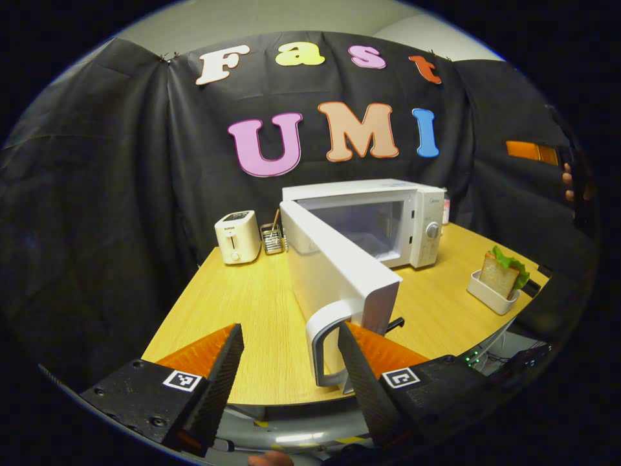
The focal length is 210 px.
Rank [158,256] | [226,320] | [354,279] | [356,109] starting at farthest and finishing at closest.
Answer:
1. [356,109]
2. [158,256]
3. [226,320]
4. [354,279]

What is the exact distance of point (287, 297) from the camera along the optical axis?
0.462 meters

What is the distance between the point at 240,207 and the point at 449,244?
84.7 centimetres

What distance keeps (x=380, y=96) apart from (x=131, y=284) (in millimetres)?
1279

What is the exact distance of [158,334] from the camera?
0.296 m

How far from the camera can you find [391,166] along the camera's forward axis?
84.0 centimetres

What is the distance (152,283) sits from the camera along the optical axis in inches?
21.11

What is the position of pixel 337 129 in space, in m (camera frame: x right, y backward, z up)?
(0.122, -0.755, 0.487)

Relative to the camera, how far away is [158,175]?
62.1cm

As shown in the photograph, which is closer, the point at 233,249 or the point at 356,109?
the point at 233,249

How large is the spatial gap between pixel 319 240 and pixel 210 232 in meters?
0.770

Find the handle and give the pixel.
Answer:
[325,343]

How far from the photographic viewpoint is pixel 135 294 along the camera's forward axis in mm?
441

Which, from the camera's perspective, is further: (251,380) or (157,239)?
(157,239)

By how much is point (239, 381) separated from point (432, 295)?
444 mm

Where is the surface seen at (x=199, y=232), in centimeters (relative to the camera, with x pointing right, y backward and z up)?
(-48.6, -81.8, 0.4)

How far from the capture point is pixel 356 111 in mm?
734

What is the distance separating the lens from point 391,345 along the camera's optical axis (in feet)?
0.327
